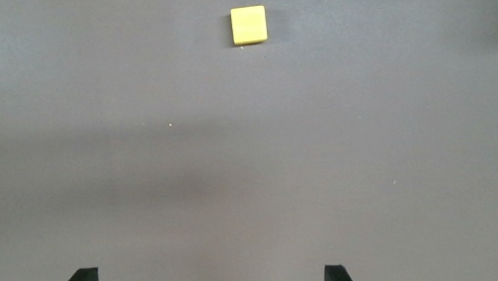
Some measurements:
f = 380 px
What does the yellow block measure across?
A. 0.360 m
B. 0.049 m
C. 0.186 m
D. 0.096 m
B. 0.049 m
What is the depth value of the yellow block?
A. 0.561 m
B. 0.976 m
A. 0.561 m
